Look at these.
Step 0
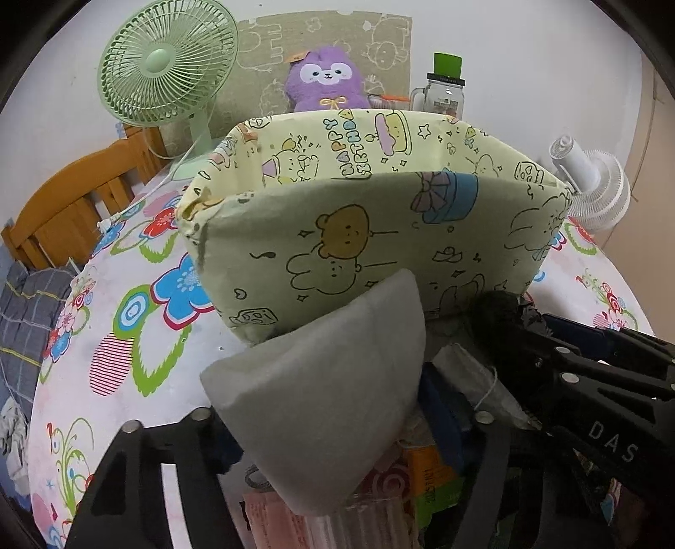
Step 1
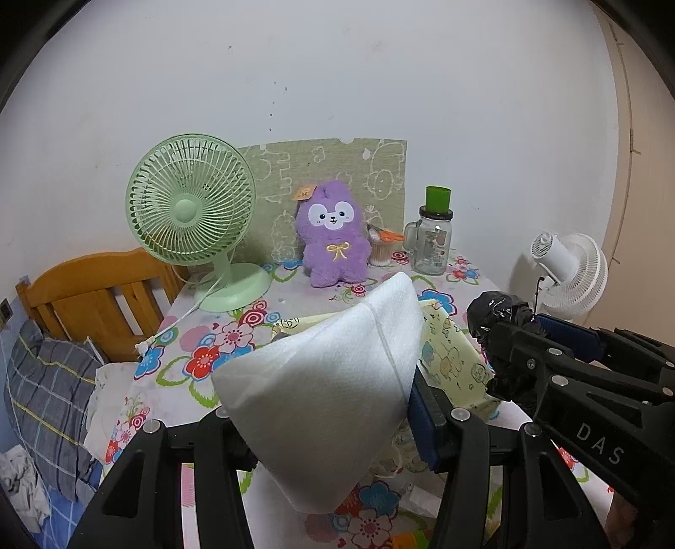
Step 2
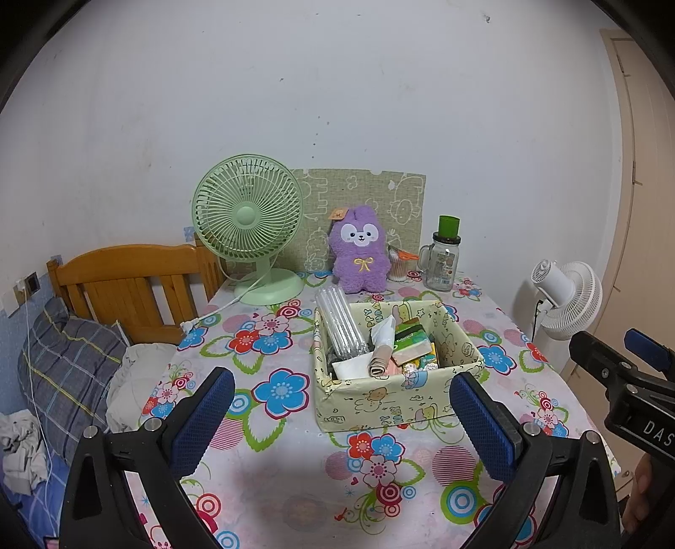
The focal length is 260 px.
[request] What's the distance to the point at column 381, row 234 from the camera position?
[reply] 62.0 cm
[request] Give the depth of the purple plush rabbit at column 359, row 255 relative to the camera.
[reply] 59.3 cm
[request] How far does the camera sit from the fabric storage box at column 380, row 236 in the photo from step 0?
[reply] 9.4 cm
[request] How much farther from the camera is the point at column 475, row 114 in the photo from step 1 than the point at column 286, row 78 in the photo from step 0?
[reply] 9.5 cm
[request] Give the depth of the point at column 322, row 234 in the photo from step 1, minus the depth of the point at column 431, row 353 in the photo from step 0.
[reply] 34.3 cm
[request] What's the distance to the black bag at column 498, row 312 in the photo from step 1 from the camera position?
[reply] 12.5 cm
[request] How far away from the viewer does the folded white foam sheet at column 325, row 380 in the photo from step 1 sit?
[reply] 7.2 cm
